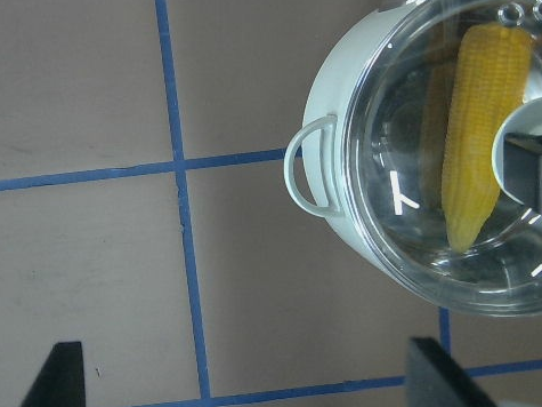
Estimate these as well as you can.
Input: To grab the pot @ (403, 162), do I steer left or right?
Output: right
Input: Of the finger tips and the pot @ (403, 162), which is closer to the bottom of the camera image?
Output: the finger tips
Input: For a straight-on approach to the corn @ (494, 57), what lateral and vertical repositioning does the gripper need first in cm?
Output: 20.7 to the right, 11.0 up
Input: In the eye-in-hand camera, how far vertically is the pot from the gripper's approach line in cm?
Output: 2.6 up
